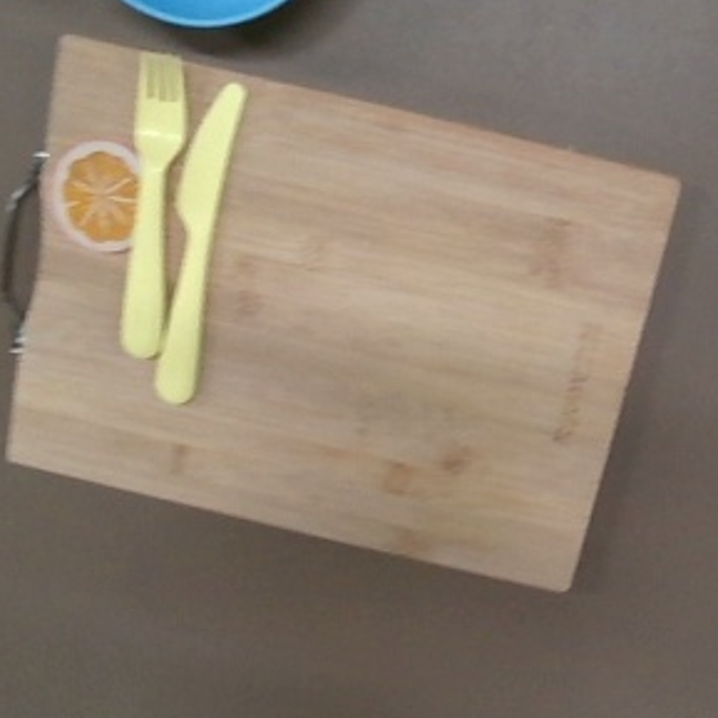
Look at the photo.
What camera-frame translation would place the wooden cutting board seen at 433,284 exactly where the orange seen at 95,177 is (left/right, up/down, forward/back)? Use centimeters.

left 17.6 / up 5.5 / back 1.4

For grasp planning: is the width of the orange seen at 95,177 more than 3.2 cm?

Yep

